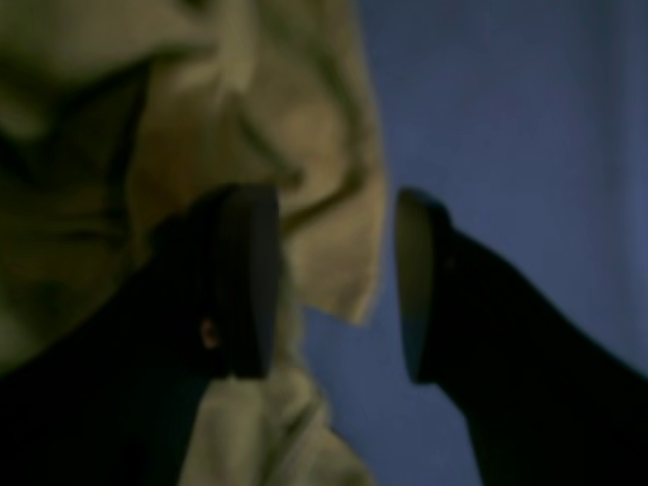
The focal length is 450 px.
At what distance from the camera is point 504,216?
0.16 meters

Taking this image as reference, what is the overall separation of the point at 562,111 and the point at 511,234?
48 mm

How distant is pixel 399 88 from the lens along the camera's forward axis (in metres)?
0.17

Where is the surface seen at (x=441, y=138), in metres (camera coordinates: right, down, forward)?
(0.043, -0.038, 0.165)

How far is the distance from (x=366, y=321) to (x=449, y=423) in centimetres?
4.9

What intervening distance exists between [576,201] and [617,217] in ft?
0.05

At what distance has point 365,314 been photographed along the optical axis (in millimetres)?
175

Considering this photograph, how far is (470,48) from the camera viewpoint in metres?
0.16

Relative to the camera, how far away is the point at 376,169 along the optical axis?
169 mm

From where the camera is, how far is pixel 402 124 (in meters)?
0.17

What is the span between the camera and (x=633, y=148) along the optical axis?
0.526ft

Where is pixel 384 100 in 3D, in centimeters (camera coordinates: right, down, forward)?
(2.3, -5.3, 16.8)

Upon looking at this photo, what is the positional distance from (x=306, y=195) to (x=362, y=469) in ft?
0.36

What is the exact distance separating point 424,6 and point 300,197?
0.08 metres

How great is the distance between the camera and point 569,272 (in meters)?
0.16

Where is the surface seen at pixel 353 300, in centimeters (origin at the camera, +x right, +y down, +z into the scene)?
(1.1, 2.2, 17.5)

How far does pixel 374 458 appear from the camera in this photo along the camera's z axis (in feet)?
0.58

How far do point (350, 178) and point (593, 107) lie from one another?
91 mm
